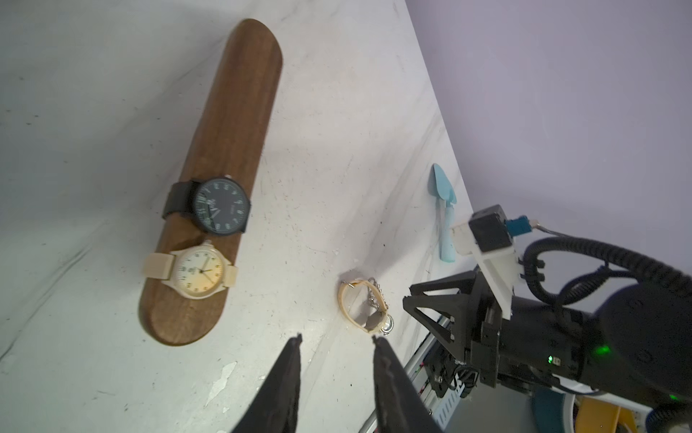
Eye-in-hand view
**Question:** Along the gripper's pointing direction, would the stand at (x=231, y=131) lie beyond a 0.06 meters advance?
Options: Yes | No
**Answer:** Yes

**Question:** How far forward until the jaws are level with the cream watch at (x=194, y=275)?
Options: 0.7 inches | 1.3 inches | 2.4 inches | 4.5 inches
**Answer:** 2.4 inches

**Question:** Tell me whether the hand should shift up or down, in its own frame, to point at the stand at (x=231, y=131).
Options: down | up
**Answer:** up

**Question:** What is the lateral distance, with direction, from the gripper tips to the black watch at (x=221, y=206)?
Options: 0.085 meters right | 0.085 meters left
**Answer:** 0.085 meters left

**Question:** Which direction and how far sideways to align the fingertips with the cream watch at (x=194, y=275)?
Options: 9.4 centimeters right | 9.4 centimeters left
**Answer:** 9.4 centimeters left

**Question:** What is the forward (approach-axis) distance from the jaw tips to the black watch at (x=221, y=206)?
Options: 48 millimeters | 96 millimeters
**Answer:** 96 millimeters

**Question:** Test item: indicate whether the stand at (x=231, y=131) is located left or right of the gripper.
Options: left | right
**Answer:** left

